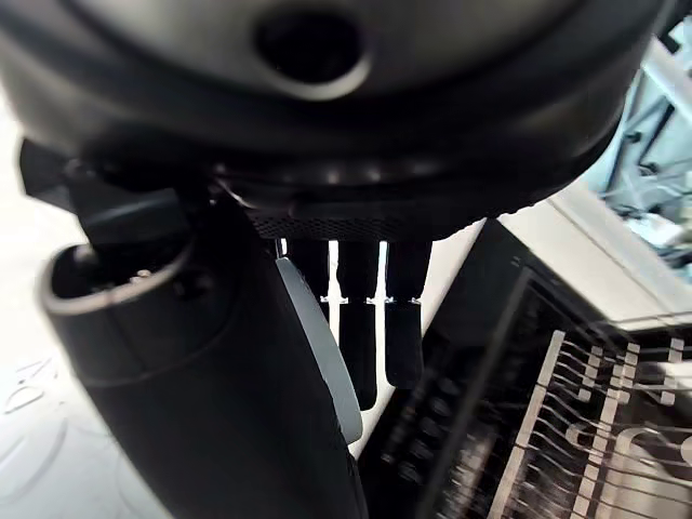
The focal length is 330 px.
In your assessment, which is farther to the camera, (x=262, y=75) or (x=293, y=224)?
(x=293, y=224)

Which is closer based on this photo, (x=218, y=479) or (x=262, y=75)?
(x=262, y=75)

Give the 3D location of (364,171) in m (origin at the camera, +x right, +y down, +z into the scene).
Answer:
(0.004, -0.020, 0.066)

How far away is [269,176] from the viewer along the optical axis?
0.065 m

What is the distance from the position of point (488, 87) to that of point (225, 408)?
0.243 ft

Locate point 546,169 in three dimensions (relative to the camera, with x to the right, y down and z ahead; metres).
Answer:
(0.042, -0.021, 0.069)

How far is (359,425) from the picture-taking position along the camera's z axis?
0.372 feet

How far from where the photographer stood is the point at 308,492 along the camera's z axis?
0.076 metres

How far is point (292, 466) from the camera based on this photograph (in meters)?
0.073

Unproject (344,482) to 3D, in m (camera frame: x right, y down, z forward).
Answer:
(0.000, 0.056, 0.087)

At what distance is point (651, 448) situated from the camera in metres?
0.420

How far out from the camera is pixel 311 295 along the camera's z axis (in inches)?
4.53

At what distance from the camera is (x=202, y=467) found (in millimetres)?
67

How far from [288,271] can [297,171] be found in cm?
4.6

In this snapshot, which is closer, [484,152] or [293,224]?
[484,152]

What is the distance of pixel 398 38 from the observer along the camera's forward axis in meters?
0.045

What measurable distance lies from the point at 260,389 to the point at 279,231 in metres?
0.042

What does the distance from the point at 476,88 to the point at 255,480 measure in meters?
0.085

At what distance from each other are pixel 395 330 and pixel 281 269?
2.64 inches

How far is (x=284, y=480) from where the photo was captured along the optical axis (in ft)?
0.235

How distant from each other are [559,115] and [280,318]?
0.066 meters
